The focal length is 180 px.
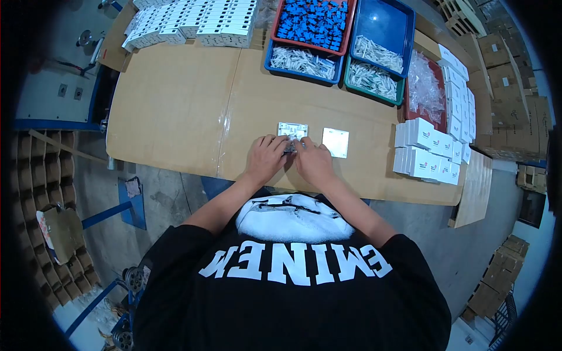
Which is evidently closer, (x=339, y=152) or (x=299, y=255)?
(x=299, y=255)

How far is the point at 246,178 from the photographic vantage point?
475mm

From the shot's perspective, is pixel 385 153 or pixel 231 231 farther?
pixel 385 153

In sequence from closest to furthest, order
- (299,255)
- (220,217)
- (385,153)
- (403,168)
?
(299,255) < (220,217) < (403,168) < (385,153)

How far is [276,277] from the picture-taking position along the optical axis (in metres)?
0.216

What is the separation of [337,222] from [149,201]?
1545mm

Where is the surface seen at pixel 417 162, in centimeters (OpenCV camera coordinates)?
(40.9, -2.2, 44.9)

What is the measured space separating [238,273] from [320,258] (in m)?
0.130

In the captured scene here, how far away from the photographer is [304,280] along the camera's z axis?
0.727 ft

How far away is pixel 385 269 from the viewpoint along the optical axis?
24.5cm

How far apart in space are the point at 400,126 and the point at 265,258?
1.962 feet

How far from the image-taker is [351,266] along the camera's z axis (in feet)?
0.781

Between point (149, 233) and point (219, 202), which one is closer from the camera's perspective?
point (219, 202)

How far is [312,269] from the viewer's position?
0.238 metres

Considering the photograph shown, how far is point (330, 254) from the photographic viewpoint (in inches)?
10.59

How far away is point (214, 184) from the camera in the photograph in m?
0.557

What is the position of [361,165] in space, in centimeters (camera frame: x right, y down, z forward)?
(25.8, -1.6, 57.6)

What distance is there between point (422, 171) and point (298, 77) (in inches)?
19.79

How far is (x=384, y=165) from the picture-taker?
0.574 m

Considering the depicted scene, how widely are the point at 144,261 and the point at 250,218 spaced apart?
0.628 metres

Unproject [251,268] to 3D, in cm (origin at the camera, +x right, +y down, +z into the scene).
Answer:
(-4.8, 14.0, 22.6)

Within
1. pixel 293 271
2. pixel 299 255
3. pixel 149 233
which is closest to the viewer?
pixel 293 271

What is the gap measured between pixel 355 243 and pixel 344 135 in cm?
34.7
